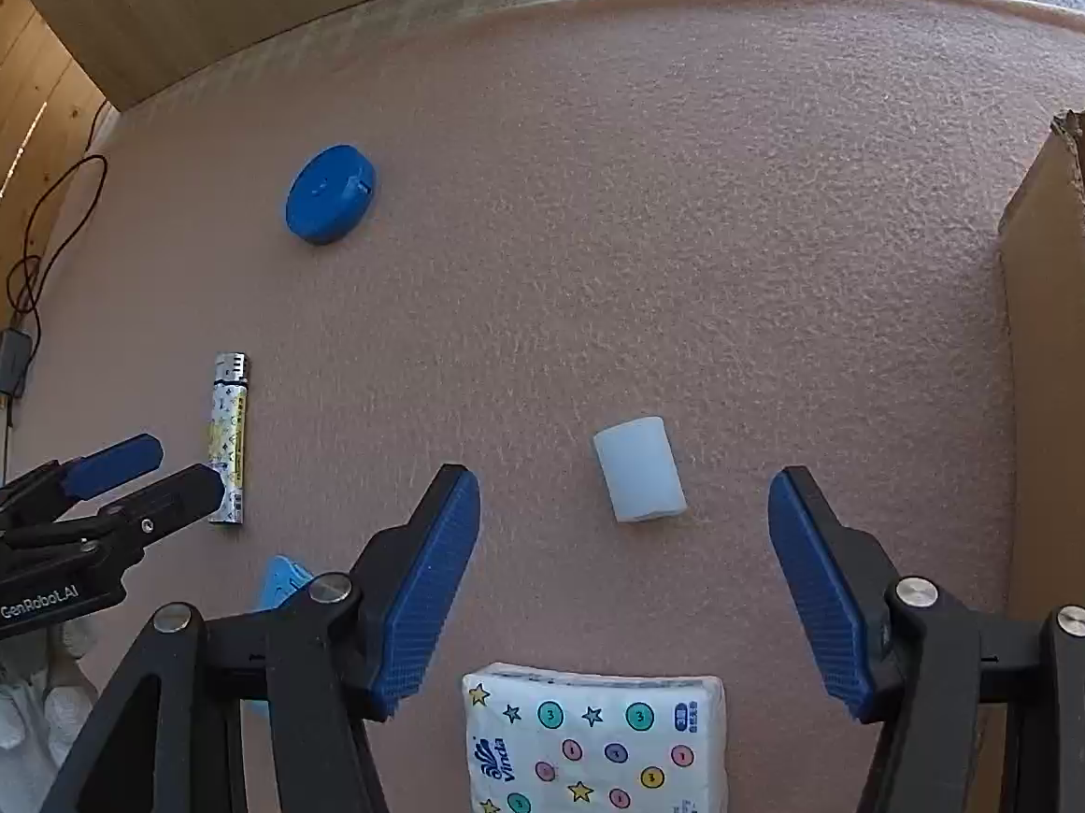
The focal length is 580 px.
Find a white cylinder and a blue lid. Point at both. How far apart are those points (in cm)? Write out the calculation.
White cylinder: at (636, 461), depth ≈ 16.5 cm
Blue lid: at (330, 191), depth ≈ 23.8 cm
Difference in the image plane ≈ 17.3 cm
Depth difference = 23.8 − 16.5 = 7.3 cm
Total distance = √(difference in the image plane² + depth difference²) = √(17.3² + 7.3²) = 18.8 cm
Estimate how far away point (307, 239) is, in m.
0.24
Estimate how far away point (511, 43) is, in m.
0.25
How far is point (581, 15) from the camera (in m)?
0.25
